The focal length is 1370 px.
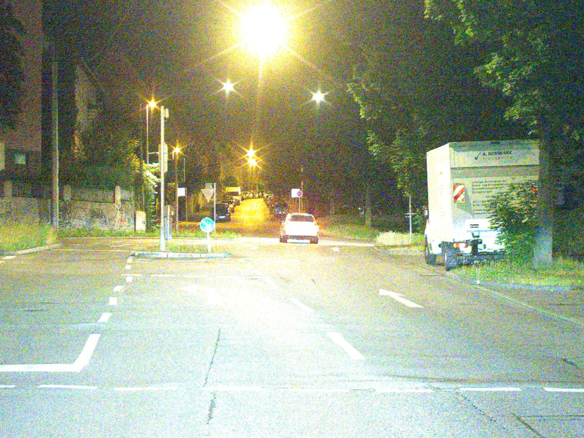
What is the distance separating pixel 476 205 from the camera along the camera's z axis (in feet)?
104

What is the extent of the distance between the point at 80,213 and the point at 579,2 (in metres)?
47.0

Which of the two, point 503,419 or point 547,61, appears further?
point 547,61

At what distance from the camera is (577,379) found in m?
12.5

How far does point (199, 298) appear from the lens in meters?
22.0

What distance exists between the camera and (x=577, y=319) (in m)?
19.2

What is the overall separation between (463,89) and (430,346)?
28.0 meters

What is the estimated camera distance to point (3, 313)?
61.4 feet

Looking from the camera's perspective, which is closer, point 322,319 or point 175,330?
point 175,330

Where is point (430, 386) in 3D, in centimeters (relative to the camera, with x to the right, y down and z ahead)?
(118, 142, 1179)

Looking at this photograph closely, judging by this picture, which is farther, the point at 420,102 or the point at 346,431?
the point at 420,102

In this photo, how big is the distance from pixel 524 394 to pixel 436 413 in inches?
55.2

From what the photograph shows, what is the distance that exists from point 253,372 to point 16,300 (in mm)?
9469

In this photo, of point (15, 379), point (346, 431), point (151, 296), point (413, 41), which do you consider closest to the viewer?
point (346, 431)

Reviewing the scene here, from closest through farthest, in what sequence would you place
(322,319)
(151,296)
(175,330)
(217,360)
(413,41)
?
1. (217,360)
2. (175,330)
3. (322,319)
4. (151,296)
5. (413,41)

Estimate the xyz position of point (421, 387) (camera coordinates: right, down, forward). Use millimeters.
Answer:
(1120, 1442, 11858)

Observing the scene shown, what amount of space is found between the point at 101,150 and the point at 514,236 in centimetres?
4753

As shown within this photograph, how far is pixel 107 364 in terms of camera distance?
13.2 meters

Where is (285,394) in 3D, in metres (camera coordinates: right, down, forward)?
(-0.06, 1.43, 11.26)

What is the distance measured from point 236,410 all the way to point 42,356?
4.00 m

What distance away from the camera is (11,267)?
30.7 metres

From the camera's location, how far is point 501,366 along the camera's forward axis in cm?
1354

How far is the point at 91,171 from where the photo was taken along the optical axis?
71274mm
